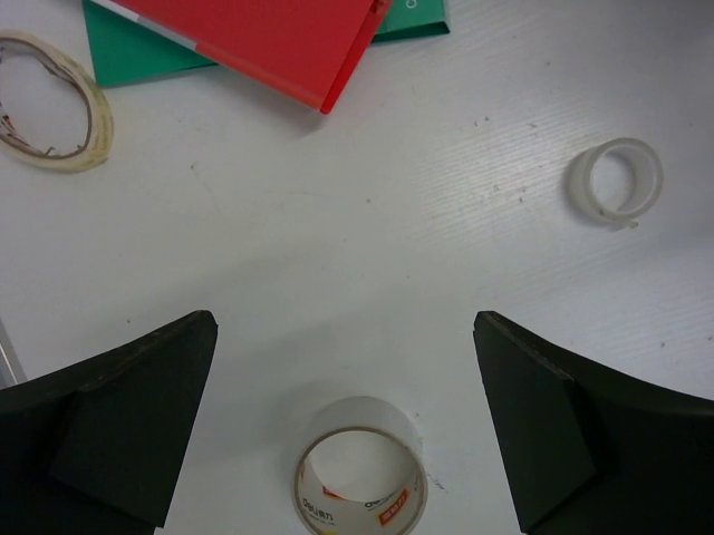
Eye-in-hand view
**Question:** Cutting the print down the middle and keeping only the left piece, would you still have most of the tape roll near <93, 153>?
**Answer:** yes

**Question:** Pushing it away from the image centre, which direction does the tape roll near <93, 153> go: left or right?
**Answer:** left

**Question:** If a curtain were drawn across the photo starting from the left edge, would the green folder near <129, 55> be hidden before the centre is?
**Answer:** yes

